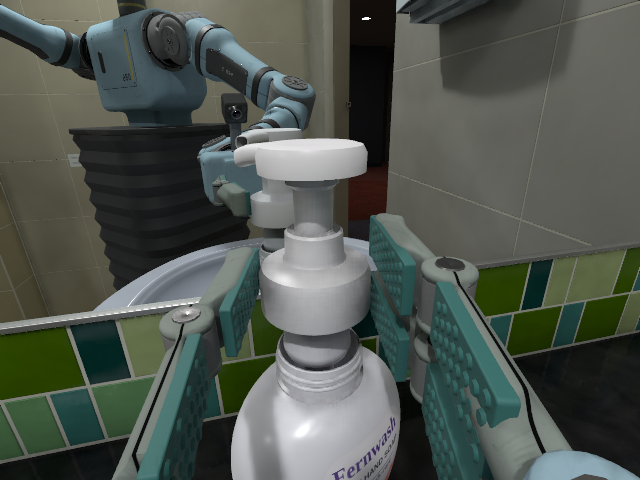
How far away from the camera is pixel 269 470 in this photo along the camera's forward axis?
13.4 cm

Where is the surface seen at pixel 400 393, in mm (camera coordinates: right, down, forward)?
(63, 120, 258)

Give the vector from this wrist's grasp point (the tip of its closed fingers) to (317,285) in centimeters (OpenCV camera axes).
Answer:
(0.1, -0.1, -0.8)

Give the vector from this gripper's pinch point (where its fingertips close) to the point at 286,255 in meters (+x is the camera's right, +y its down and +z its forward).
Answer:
(-0.012, -0.011, 0.005)

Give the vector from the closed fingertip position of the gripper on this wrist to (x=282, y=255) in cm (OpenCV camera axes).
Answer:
(-1.4, -1.1, 1.2)

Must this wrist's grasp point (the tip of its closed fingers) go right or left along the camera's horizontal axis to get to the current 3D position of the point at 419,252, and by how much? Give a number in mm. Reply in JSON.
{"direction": "right", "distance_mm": 32}

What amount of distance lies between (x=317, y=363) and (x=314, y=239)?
2.18 inches

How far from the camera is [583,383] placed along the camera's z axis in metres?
0.263

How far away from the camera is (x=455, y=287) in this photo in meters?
0.082

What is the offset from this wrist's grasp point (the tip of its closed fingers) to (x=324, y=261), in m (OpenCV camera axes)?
(0.003, -0.009, -0.001)

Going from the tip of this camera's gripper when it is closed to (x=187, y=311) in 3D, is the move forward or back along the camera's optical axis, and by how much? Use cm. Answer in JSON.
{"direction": "back", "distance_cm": 3.5}

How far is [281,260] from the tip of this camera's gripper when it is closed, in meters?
0.018

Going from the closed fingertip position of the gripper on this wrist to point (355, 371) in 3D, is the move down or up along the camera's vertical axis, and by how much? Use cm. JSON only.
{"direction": "down", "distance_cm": 4.2}

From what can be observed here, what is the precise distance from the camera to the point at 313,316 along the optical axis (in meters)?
0.123

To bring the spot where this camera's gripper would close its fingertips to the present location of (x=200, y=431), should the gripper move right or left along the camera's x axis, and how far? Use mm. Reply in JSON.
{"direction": "left", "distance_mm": 26}

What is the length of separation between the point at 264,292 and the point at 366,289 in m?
0.041

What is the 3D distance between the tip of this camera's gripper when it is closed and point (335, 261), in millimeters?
12

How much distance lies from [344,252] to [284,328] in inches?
1.56

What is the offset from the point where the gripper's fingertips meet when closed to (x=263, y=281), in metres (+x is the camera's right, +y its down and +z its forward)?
(-0.021, -0.001, 0.001)

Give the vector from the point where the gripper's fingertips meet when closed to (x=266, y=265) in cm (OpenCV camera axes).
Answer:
(-2.0, -0.7, 0.8)
